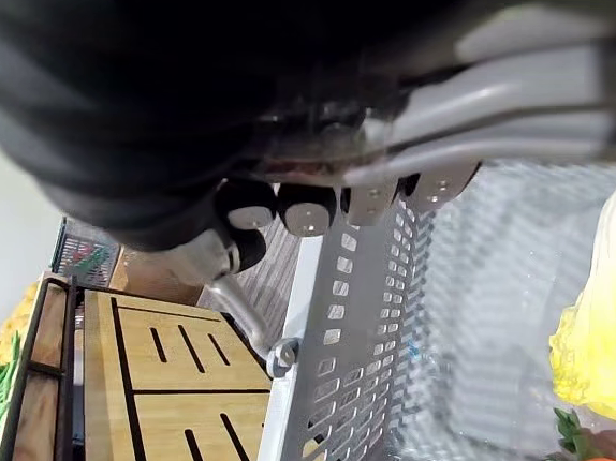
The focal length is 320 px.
depth of the spot at pixel (211, 264):
9.0cm.
measured depth of the spot at pixel (286, 133):
7.0cm.
the spot at pixel (396, 451) → the spot at pixel (528, 294) length:
17.3cm.
true distance the spot at pixel (485, 440) to the spot at pixel (286, 133):
30.2cm.
the spot at pixel (528, 294) z-depth:
26.1cm.
